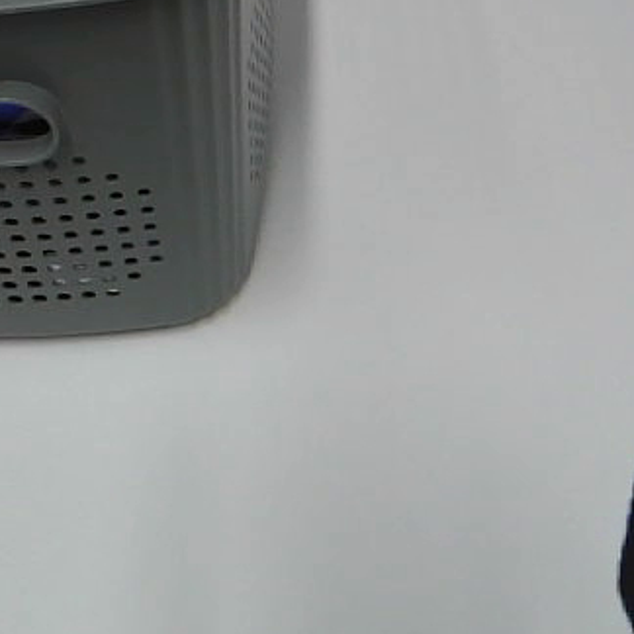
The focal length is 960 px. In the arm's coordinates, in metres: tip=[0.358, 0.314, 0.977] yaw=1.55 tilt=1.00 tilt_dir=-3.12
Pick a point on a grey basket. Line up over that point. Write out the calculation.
Grey basket: pixel (114, 224)
Where the gripper would land: below the picture
Error right in the picture: about -0.057 m
Error up in the picture: about 0.188 m
Picture right, in the arm's axes = (cos(yaw), sin(yaw)) = (cos(1.55), sin(1.55)) = (0.021, 1.000)
Picture up, in the arm's axes = (-sin(yaw), cos(yaw)) = (-1.000, 0.021)
Move = error right * picture right + error up * picture up = -0.057 * (0.021, 1.000) + 0.188 * (-1.000, 0.021) = (-0.189, -0.053) m
New position = tip + move = (0.358, 0.314) + (-0.189, -0.053) = (0.169, 0.261) m
Distance to move = sqrt((-0.189)^2 + (-0.053)^2) = 0.196 m
Already lined up (within 0.02 m)? 0.196 >= 0.02, so no
